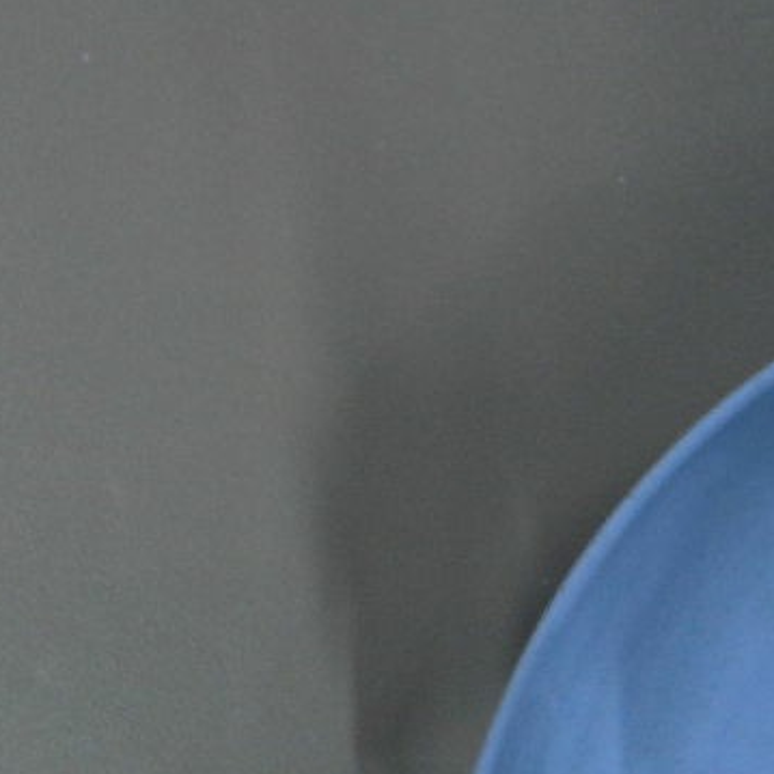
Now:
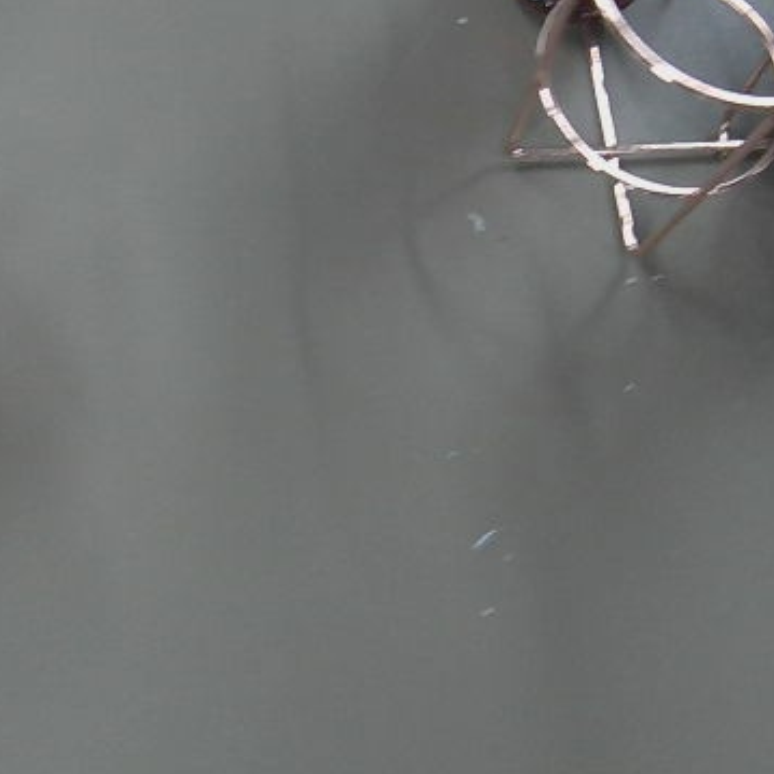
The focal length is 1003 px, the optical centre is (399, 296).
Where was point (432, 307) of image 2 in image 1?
out of view
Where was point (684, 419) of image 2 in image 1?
out of view
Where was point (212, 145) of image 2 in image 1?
out of view
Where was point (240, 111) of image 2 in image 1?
out of view
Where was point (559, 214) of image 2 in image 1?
out of view
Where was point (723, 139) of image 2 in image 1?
out of view
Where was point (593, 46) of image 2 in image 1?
out of view
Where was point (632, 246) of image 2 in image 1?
out of view
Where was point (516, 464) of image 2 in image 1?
out of view
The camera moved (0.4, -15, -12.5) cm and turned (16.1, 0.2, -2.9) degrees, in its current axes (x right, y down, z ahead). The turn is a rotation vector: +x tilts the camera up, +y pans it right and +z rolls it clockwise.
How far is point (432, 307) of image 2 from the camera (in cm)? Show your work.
Match in image 1: out of view, so can't triangulate
Depth by eye ≈ 35.1 cm
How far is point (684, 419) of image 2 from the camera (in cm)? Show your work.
Match in image 1: out of view, so can't triangulate
Depth by eye ≈ 34.9 cm
